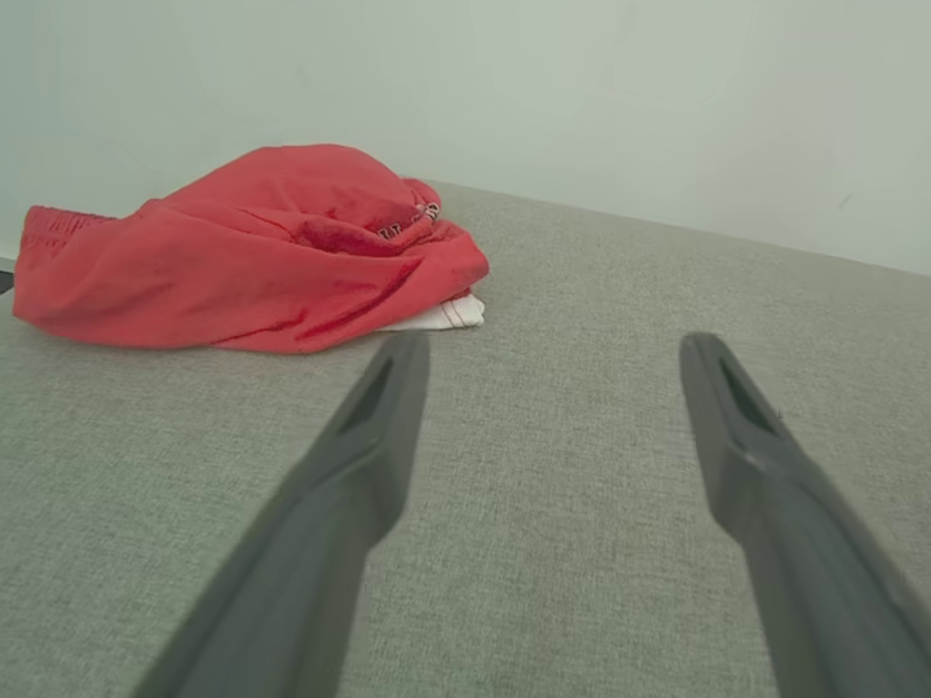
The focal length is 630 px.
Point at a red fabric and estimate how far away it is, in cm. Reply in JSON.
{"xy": [298, 251], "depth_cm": 27.9}
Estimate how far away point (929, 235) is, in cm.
65.7
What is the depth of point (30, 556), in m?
0.198
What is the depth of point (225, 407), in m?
0.258
